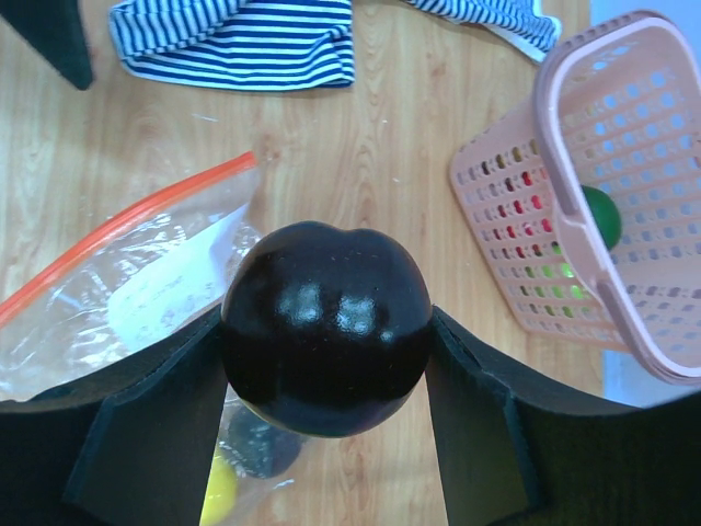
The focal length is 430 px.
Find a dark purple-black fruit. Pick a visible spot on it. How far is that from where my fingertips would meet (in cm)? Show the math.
Where the fingertips would meet: pixel (328, 316), depth ~ 14.9 cm
Dark purple-black fruit: pixel (326, 340), depth ~ 11.0 cm
Forward = object depth - fingertip depth = 11.0 - 14.9 = -3.9 cm
Right of the fingertips ~ 0.1 cm
Down from the fingertips ~ 0.1 cm
Straight-line distance = sqrt(forward**2 + right**2 + down**2) = sqrt((-3.9)**2 + 0.1**2 + 0.1**2) = 3.9 cm
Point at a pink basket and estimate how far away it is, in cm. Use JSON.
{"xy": [607, 123], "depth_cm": 45.7}
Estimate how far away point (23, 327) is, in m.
0.282
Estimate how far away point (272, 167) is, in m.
0.413
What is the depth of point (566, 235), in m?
0.338
